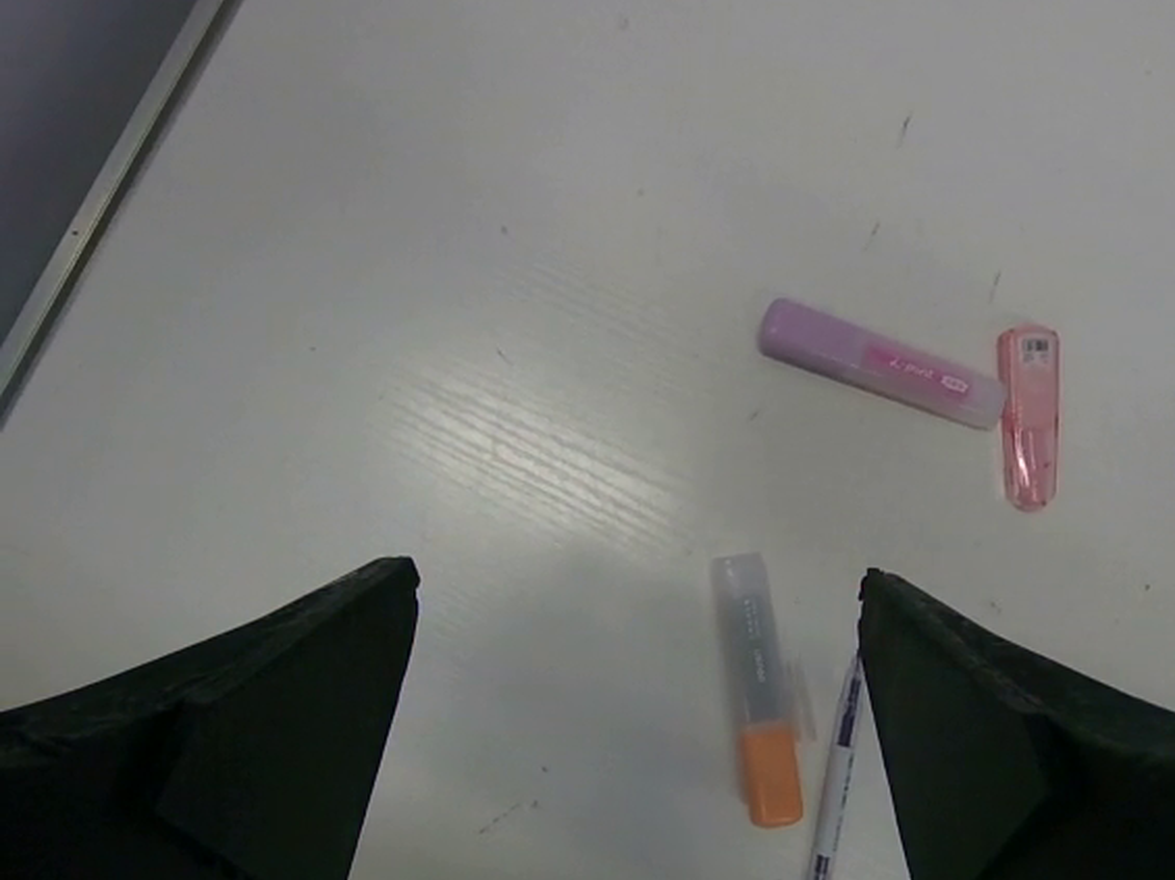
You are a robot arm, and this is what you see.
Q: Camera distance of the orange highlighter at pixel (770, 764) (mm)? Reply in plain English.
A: Judging by eye, the orange highlighter at pixel (770, 764) is 349 millimeters from the camera.
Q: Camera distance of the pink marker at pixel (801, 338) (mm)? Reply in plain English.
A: Judging by eye, the pink marker at pixel (801, 338) is 361 millimeters from the camera.
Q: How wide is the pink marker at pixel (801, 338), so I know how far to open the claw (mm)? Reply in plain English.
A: For the pink marker at pixel (801, 338), the width is 24 millimeters.
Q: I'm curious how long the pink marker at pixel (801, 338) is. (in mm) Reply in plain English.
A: The overall length of the pink marker at pixel (801, 338) works out to 118 millimeters.
